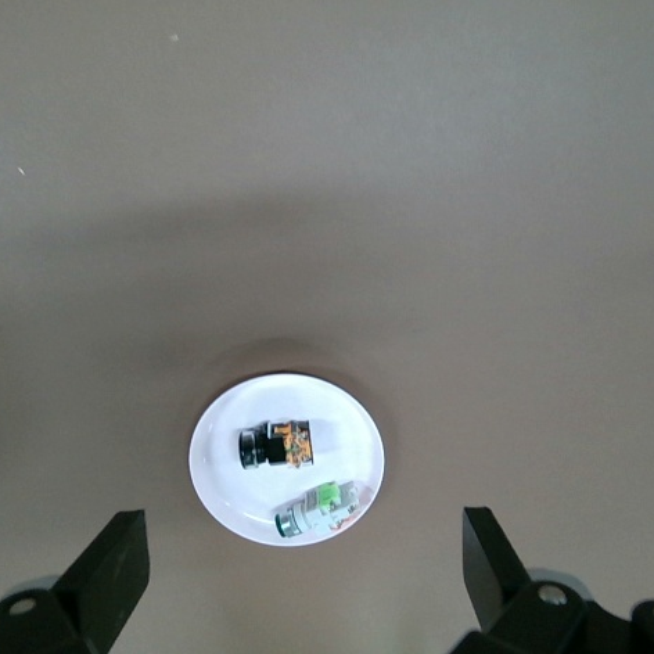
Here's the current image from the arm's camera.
How far are you from the orange switch @ (277, 446)? Measure from the fingertips. Round it.
Roughly 0.33 metres.
The pink plate @ (214, 477): still ahead of the fingertips after they advance 0.86 metres in the direction they face?
Nope.
The pink plate @ (214, 477) is on the left or the right of the end effector?
Left.
